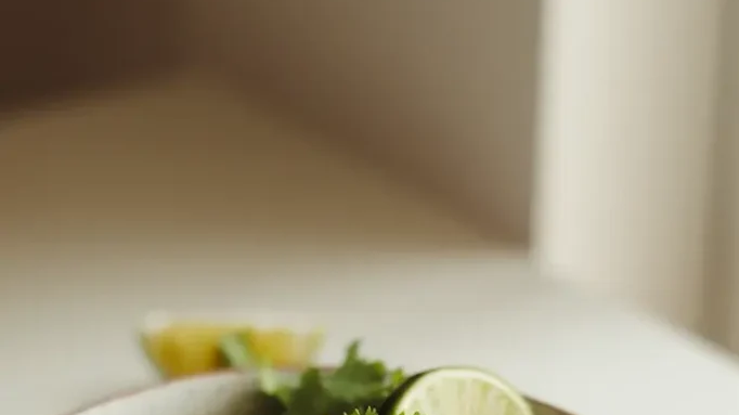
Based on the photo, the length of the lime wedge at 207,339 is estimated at 6 cm.
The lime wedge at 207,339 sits 81 cm from the camera.
